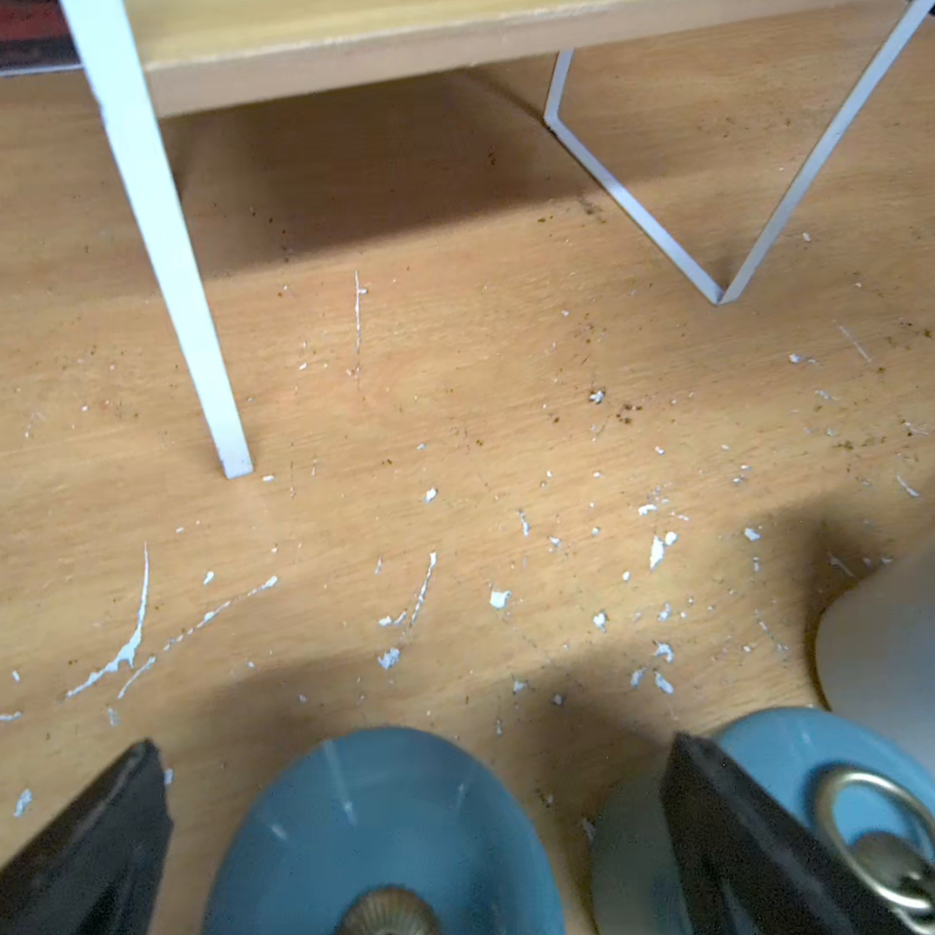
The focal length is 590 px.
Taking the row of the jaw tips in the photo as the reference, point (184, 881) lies below it.
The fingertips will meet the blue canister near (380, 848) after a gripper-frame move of 0.6 cm left, 3.7 cm down and 1.0 cm forward.
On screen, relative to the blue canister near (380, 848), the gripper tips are higher.
